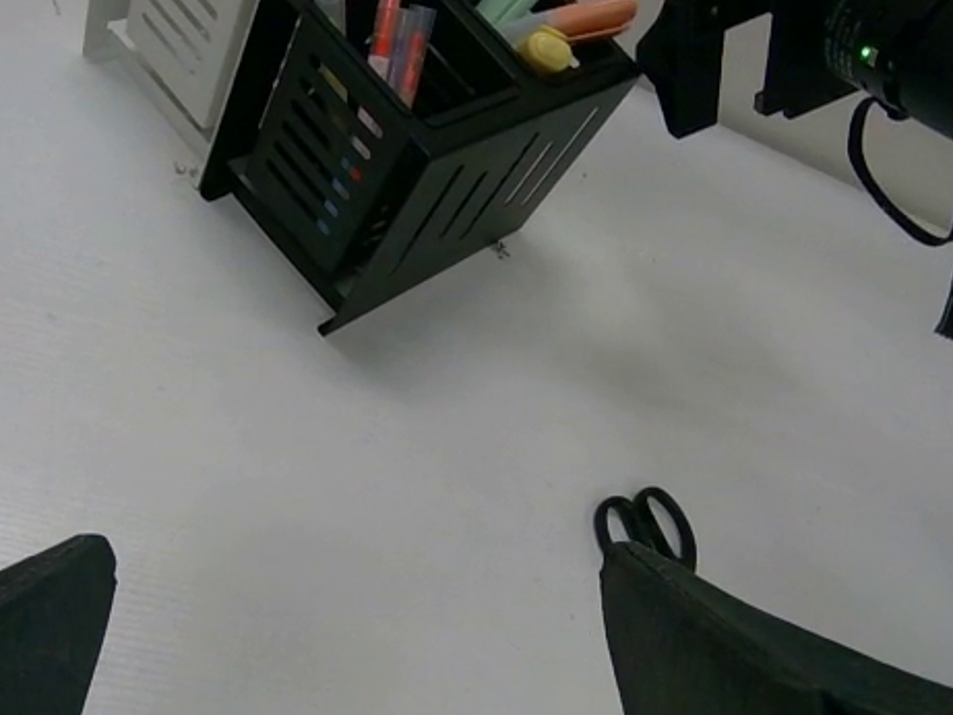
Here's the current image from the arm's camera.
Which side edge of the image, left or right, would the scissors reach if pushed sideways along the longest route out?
Left.
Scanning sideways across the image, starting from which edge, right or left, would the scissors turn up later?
Left.
